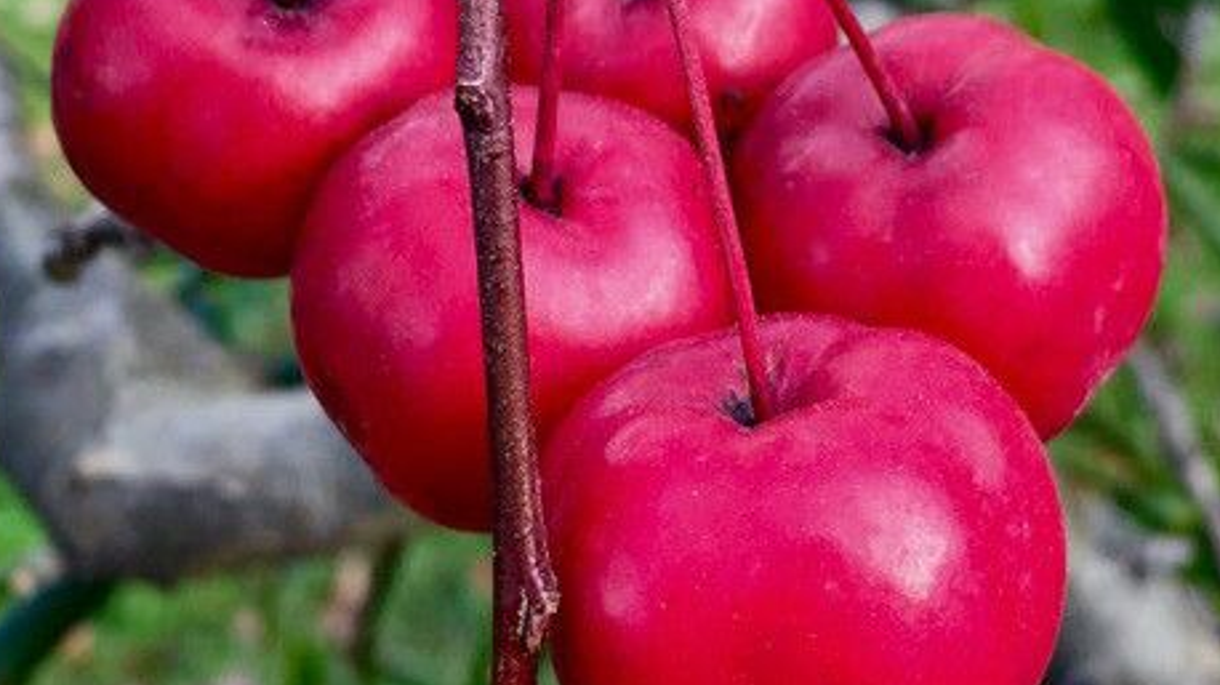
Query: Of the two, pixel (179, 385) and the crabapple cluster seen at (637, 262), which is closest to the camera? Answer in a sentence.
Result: In the comparison between pixel (179, 385) and the crabapple cluster seen at (637, 262), the closer to the camera is the crabapple cluster seen at (637, 262).
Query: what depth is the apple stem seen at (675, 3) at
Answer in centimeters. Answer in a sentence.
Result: The distance from the camera to the apple stem seen at (675, 3) is 21.1 cm.
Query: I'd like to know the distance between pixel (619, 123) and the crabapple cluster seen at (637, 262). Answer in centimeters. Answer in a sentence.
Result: Between pixel (619, 123) and the crabapple cluster seen at (637, 262), the distance is 1.2 cm.
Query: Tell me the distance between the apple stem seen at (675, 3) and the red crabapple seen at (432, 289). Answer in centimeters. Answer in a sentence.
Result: The red crabapple seen at (432, 289) lies at a distance from the apple stem seen at (675, 3) of about 2.7 cm.
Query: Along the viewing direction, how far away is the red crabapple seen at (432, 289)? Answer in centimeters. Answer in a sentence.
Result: Measured from the camera, the red crabapple seen at (432, 289) is 22.1 cm away.
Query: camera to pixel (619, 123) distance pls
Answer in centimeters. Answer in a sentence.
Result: The depth of pixel (619, 123) is 23.0 cm.
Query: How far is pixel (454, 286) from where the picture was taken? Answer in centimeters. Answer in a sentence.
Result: Measured from the camera, pixel (454, 286) is 22.0 cm away.
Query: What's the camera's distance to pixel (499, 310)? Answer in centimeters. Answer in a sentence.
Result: The range from the camera to pixel (499, 310) is 19.8 cm.
